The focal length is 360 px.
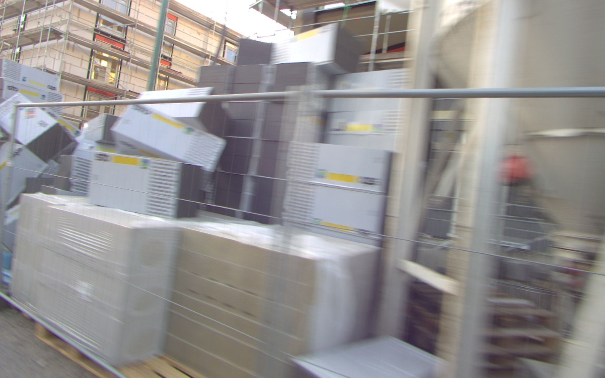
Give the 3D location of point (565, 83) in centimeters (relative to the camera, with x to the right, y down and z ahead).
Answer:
(80, -31, 109)

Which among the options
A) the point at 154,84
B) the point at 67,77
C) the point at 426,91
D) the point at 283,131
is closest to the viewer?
the point at 426,91

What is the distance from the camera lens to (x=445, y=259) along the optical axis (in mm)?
8227

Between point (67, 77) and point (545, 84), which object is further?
point (67, 77)

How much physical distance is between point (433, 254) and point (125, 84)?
20.4m

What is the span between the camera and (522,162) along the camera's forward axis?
254 centimetres

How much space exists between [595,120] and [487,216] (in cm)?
95

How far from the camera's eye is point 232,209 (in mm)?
4155

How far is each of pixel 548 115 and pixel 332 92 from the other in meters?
1.63

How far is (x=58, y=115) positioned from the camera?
7.29 meters

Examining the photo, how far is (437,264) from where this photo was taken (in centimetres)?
834

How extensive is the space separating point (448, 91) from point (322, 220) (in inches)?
92.8

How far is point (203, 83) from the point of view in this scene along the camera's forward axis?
440 centimetres

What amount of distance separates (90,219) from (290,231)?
1749 mm

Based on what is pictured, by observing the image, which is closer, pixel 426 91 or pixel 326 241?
pixel 426 91

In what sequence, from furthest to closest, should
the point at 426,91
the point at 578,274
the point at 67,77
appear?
the point at 67,77, the point at 578,274, the point at 426,91

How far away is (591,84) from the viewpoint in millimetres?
1088

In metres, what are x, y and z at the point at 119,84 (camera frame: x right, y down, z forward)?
(-10.73, -5.88, 21.16)

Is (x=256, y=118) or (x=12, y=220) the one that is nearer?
(x=256, y=118)

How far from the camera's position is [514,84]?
114 cm

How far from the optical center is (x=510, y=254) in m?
2.50

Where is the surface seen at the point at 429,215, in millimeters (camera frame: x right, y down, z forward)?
(1230, 248, 3467)

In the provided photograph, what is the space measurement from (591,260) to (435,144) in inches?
61.8
